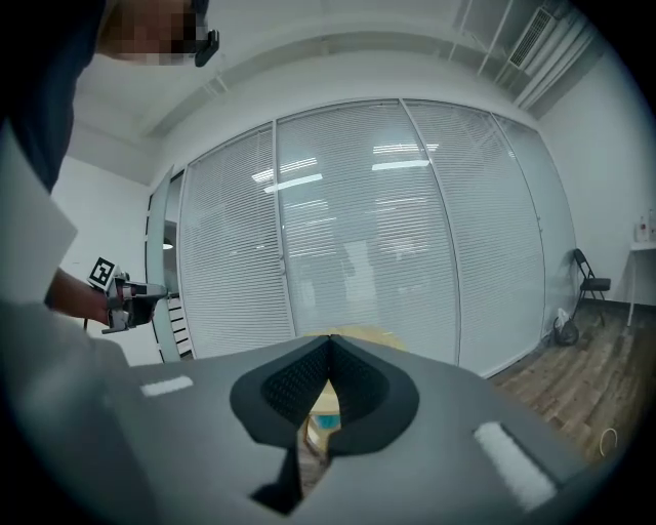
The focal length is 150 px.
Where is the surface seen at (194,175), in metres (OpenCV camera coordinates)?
(-1.420, -0.877, 1.196)

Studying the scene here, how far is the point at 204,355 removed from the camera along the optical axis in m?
1.072

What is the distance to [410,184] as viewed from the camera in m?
0.898

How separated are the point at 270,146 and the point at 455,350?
6.894 feet

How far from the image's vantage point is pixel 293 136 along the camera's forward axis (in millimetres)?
1045

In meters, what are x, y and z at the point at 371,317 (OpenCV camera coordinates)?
(0.260, 0.360, 0.910)

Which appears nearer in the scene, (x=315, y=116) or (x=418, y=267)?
(x=418, y=267)

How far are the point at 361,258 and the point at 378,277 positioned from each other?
0.155m

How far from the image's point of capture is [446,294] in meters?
0.841

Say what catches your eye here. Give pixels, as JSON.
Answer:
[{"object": "folding chair", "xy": [586, 283]}]

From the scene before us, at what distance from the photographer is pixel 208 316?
107.5 centimetres

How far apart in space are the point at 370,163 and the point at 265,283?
3.588 feet

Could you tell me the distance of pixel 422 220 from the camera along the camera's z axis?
2.888 feet

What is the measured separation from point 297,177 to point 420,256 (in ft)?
3.220

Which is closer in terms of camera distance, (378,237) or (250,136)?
(378,237)

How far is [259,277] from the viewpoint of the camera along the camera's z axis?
1022mm

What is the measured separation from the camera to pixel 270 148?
3.500ft

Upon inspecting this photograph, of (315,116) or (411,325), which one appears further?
(315,116)
